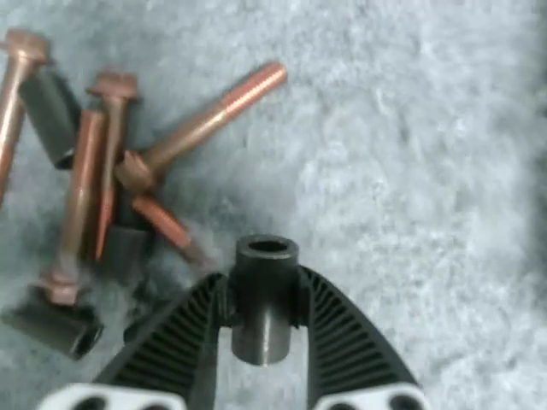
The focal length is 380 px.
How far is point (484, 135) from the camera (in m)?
0.146
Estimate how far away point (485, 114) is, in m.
0.146
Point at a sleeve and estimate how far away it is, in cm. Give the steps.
Location: (260, 326)
Opposite edges: (262, 235), (269, 363)
Size in pixels = √((269 − 262)² + (363 − 235)²) = 128 px
Physical size ≈ 4.0 cm
Depth = focal length × physical size ÷ size in pixels = 380 × 4.0 ÷ 128 = 11.9 cm
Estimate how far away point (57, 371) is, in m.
0.158
